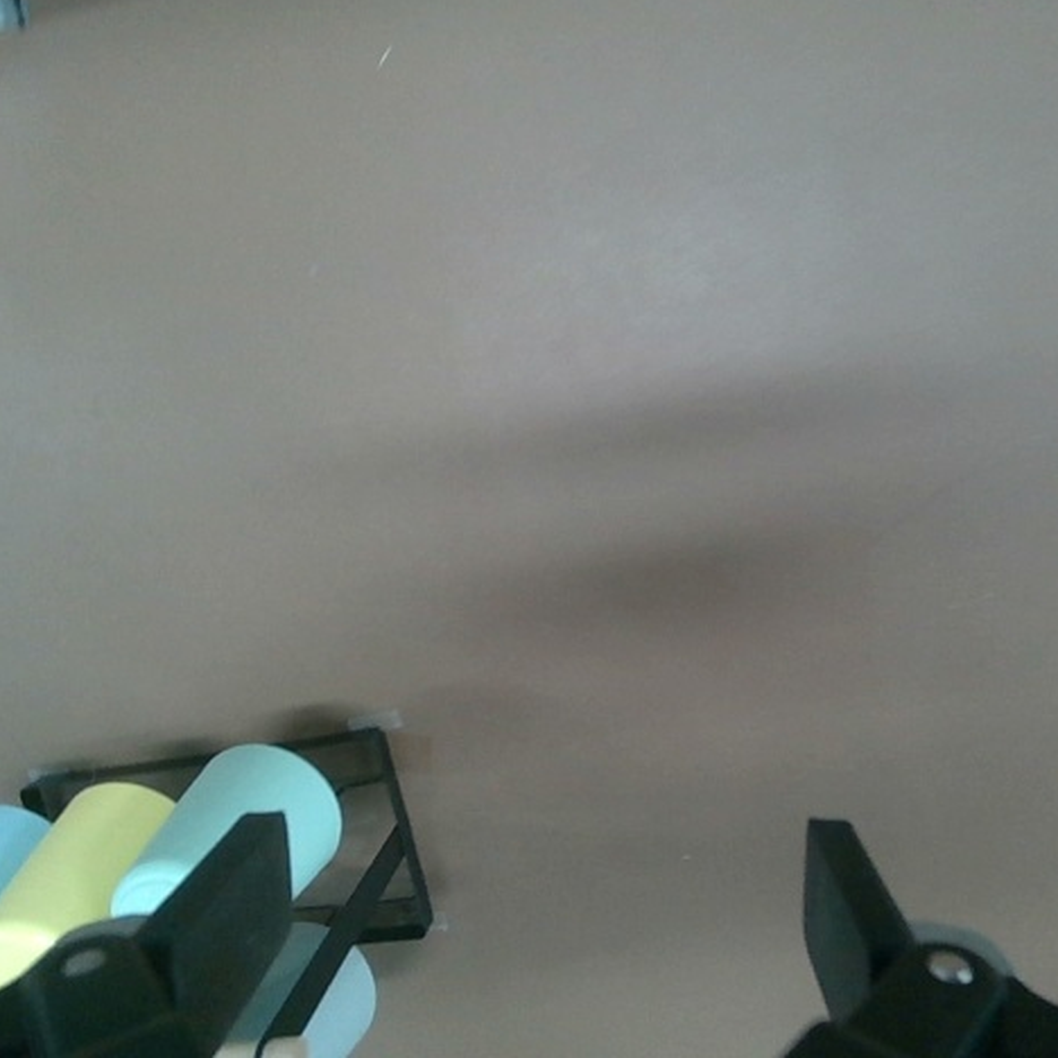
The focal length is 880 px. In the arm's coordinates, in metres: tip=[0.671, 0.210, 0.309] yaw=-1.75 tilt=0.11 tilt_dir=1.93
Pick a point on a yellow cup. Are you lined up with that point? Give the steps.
Yellow cup: at (62, 887)
Spot straight below the gripper: (642, 531)
Offset right in the image ≈ -0.245 m
Offset up in the image ≈ -0.130 m
Image right, in the arm's axes = (cos(yaw), sin(yaw)) = (cos(-1.75), sin(-1.75)) = (-0.178, -0.984)
Image up, in the arm's axes = (-sin(yaw), cos(yaw)) = (0.984, -0.178)
Move = offset right · image right + offset up · image up = -0.245 · (-0.178, -0.984) + (-0.130) · (0.984, -0.178) = (-0.084, 0.264) m
New position = tip + move = (0.671, 0.210) + (-0.084, 0.264) = (0.587, 0.474) m
Length of the move = √((-0.084)² + 0.264²) = 0.277 m
Lined up (within 0.02 m)? 0.277 ≥ 0.02, so no
